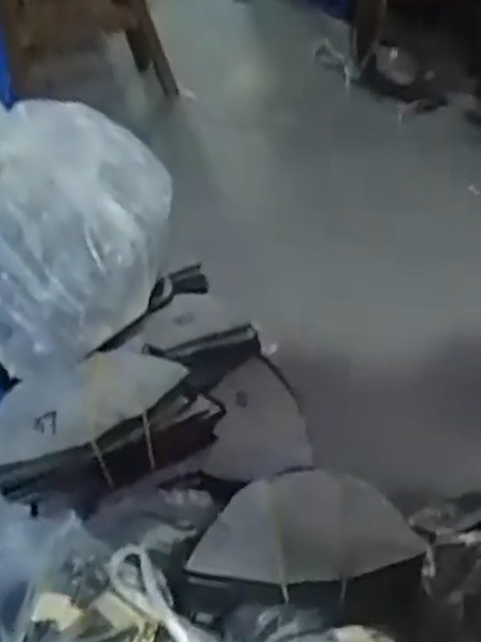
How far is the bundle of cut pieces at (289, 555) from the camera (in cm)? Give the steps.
Endpoints: (193, 550), (425, 553)
Actual span: about 17.1 cm
Apparent span = sqrt((425 - 193)^2 + (553 - 550)^2) = 232 px
Focal length: about 810 px
Depth = focal length * actual span / apparent span = 810 * 17.1 / 232 = 59.7 cm
